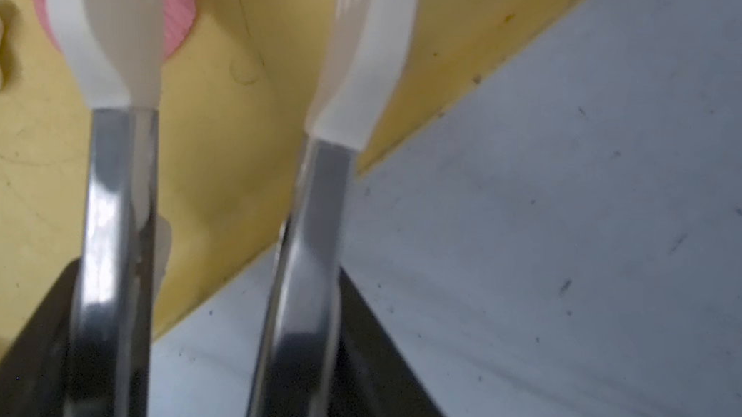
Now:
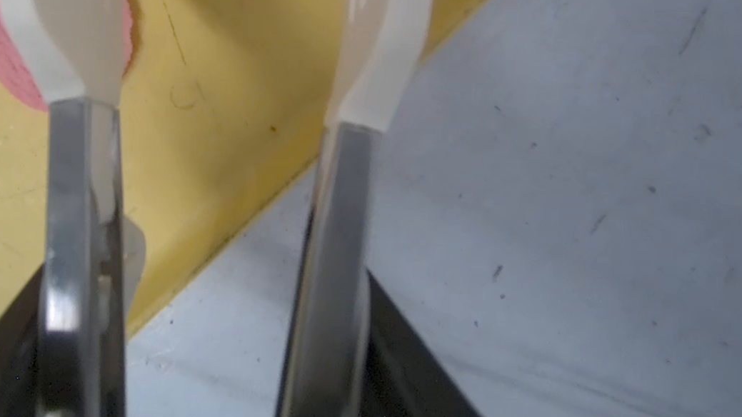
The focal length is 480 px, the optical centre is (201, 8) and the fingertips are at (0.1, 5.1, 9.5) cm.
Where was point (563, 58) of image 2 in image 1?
[660, 62]
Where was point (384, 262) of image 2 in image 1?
[442, 265]
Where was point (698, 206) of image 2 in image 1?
out of view
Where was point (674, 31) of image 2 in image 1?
out of view
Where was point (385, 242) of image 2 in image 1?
[445, 244]
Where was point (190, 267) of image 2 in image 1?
[242, 256]
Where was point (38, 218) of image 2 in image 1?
[75, 193]
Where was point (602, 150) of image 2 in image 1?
[690, 165]
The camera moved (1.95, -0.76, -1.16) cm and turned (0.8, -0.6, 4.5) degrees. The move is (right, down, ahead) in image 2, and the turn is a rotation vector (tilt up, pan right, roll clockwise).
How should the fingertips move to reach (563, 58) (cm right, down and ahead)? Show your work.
Same point in image 1: (660, 62)
Lens distortion: small
With the camera's turn undone = (660, 62) rotated by (-0.8, 0.6, -4.5) degrees = (673, 33)
Parallax in x = 673 − 563 = 110 px
Pixels from centre = 673 − 201 = 472 px
Depth = (focal length × move right − pixels from centre × move ahead) ÷ parallax = (480 × 1.95 − 472 × (-1.16)) ÷ 110 = (936 − (-547.52)) ÷ 110 = 1483.52 ÷ 110 = 13.5 cm
Right of the camera = (x − centre x) × depth ÷ focal length = (563 − 201) × 13.5 ÷ 480 = 10.2 cm
Down from the camera = (y − centre y) × depth ÷ focal length = (58 − 8) × 13.5 ÷ 480 = 1.4 cm
Offset = (right, down, depth) − fingertips = (10.2, 1.4, 13.5) − (0.1, 5.1, 9.5) = (10.1, -3.7, 4.0) cm
Between the fingers? no
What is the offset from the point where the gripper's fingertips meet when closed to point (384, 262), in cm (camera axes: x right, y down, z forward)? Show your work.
Same point in image 1: (442, 265)
Lens distortion: small
With the camera's turn undone = (442, 265) rotated by (-0.8, 0.6, -4.5) degrees = (470, 255)
Parallax in x = 470 − 384 = 86 px
Pixels from centre = 470 − 201 = 269 px
Depth = (focal length × move right − pixels from centre × move ahead) ÷ parallax = (480 × 1.95 − 269 × (-1.16)) ÷ 86 = (936 − (-312.04)) ÷ 86 = 1248.04 ÷ 86 = 14.5 cm
Right of the camera ≈ 5.6 cm
Down from the camera ≈ 7.2 cm
Offset = (right, down, depth) − fingertips = (5.6, 7.2, 14.5) − (0.1, 5.1, 9.5) = (5.5, 2.1, 5.0) cm
Between the fingers? no
